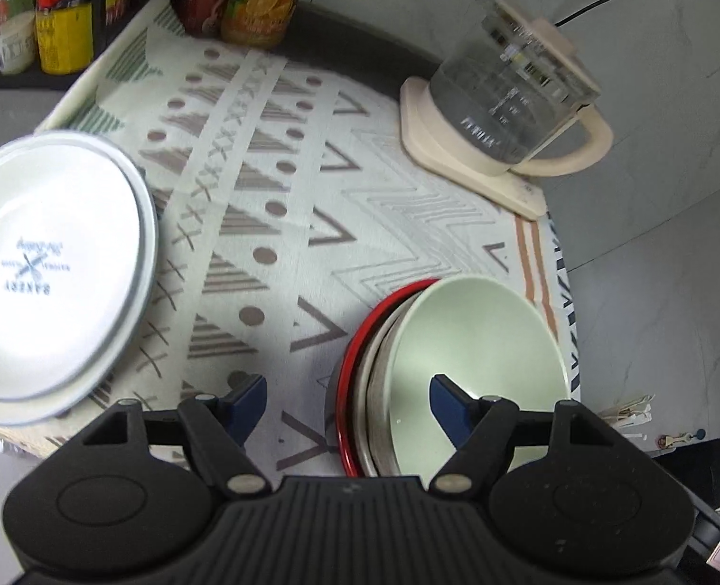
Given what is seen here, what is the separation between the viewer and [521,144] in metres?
0.32

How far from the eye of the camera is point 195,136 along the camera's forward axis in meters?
0.26

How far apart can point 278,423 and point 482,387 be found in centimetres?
13.7

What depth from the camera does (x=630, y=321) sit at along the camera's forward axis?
74.8 cm

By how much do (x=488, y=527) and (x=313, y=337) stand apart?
20.6 cm

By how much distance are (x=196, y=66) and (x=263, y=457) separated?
1.209ft

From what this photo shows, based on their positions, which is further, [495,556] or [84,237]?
[84,237]

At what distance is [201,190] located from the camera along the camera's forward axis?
24.5 centimetres

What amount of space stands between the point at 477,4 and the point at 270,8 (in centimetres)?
25.8

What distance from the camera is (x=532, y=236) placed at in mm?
418

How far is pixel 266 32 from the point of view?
30.5cm

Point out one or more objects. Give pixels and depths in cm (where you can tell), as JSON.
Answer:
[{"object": "pale green bowl", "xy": [477, 350], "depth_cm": 21.9}, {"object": "patterned cloth", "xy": [268, 179], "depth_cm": 27.5}, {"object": "red-rimmed bowl", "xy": [354, 355]}, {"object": "white plate", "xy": [50, 269], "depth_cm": 16.5}]

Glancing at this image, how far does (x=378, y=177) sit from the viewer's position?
330 millimetres

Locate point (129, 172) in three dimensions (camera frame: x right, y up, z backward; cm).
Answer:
(-14.9, 7.9, -18.4)

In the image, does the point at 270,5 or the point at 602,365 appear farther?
the point at 602,365

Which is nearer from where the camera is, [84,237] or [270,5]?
[84,237]

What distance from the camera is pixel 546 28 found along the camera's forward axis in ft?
0.78

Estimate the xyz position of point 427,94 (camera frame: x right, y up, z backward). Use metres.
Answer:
(0.076, 0.220, -0.344)
